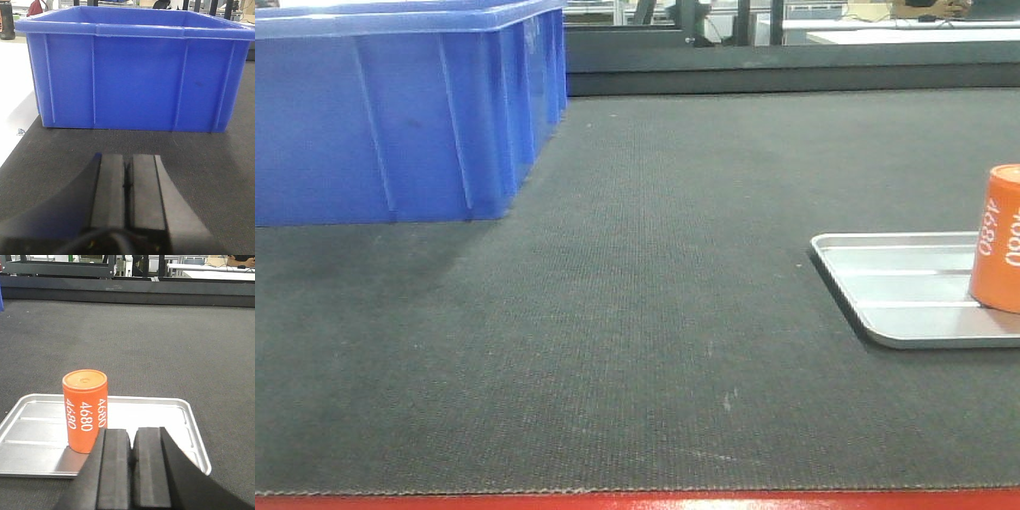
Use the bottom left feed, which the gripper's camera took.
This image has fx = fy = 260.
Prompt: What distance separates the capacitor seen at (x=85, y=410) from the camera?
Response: Maybe 10.8 in.

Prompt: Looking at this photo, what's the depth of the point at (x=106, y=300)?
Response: Around 38.0 in.

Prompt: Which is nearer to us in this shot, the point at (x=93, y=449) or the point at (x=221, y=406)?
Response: Should be the point at (x=93, y=449).

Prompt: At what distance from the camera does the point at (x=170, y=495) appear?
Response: Roughly 3.0 in from the viewpoint.

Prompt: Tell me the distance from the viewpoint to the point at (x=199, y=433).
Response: Roughly 13.3 in from the viewpoint.

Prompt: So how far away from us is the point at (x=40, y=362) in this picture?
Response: Somewhere near 20.0 in.

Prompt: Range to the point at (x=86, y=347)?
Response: Its depth is about 22.9 in.

